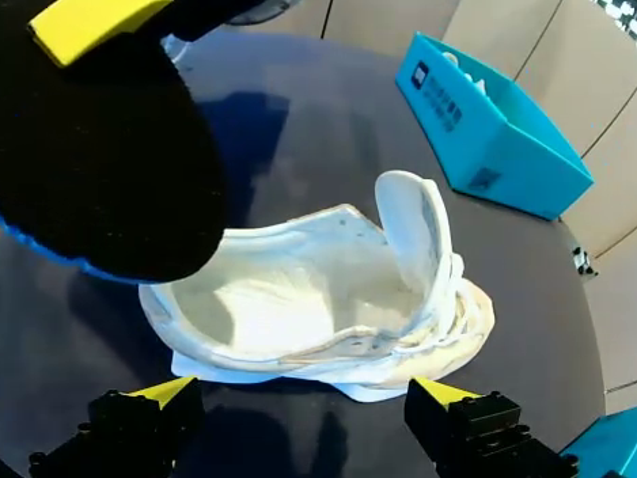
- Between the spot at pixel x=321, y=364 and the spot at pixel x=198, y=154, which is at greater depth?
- The spot at pixel x=321, y=364 is the farther one.
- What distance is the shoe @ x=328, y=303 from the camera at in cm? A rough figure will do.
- About 21 centimeters from the camera.
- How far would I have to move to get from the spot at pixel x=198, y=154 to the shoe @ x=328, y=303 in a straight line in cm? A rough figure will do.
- Around 15 centimeters, point to point.
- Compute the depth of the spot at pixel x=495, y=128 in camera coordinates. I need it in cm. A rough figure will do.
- The camera is 30 centimeters from the spot at pixel x=495, y=128.
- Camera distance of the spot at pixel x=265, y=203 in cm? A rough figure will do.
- I'd estimate 30 centimeters.
